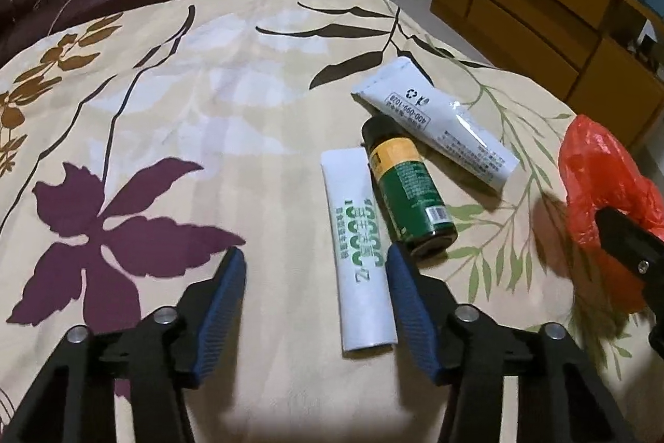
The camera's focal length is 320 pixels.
Does the width of the white tube at (x=366, y=315) exceed 3.7 cm? No.
closer to camera: the flowered bedspread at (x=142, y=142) or the white tube at (x=366, y=315)? The white tube.
I want to know how far the white tube at (x=366, y=315) is from the flowered bedspread at (x=142, y=142). Approximately 14.3 cm.
